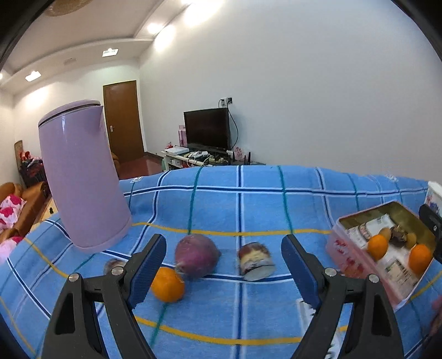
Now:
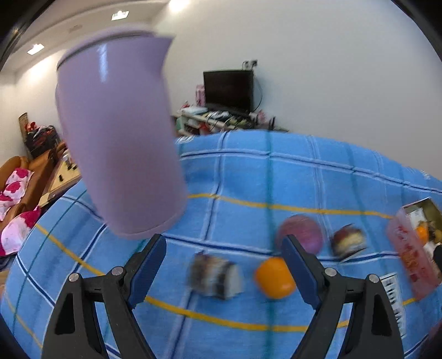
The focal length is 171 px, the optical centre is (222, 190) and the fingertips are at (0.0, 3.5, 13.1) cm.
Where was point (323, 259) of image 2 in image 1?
[224, 276]
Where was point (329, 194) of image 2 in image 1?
[251, 217]
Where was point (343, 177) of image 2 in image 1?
[271, 198]
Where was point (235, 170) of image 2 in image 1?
[165, 202]
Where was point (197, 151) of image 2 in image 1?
[142, 188]
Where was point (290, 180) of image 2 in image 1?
[211, 207]
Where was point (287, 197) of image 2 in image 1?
[206, 222]
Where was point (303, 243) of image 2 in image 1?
[183, 257]
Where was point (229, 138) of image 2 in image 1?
[166, 176]
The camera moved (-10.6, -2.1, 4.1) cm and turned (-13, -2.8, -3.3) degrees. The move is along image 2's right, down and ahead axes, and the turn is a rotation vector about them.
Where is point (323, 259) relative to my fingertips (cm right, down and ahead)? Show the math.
In image 1: (224, 276)
Lens distortion: too large to triangulate
Estimated depth: about 16.0 cm
Right of the camera: about 11.6 cm
Down from the camera: about 8.0 cm
From the fingertips = (right, down, depth) - fingertips = (11.6, 8.0, 16.0) - (0.0, 3.5, 13.1) = (11.6, 4.5, 2.9) cm
If I closed now, would that point be between the fingertips? no
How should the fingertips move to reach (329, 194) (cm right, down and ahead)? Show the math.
In image 1: (251, 217)
Lens distortion: too large to triangulate
Estimated depth: about 22.1 cm
Right of the camera: about 16.2 cm
Down from the camera: about 0.7 cm
From the fingertips = (right, down, depth) - fingertips = (16.2, 0.7, 22.1) - (0.0, 3.5, 13.1) = (16.2, -2.8, 9.0) cm
If I closed now, would that point be between the fingertips? no
